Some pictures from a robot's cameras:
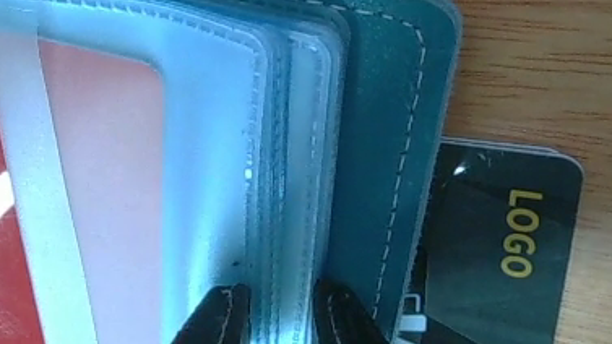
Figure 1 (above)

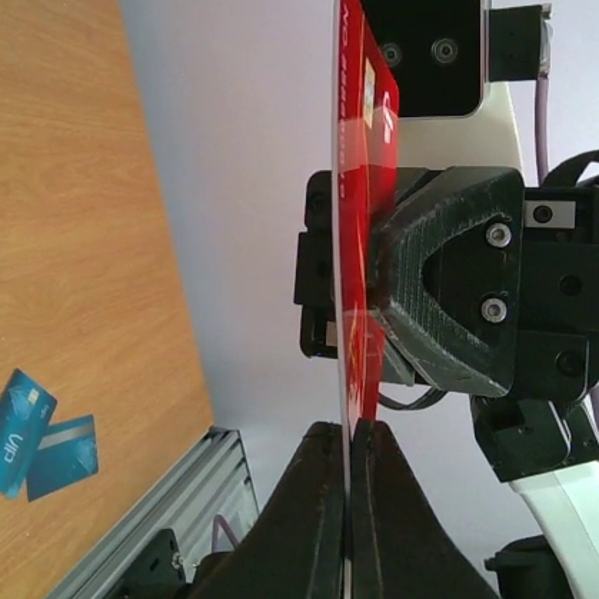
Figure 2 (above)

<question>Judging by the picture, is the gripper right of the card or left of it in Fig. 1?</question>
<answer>left</answer>
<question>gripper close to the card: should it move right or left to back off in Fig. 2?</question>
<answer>right</answer>
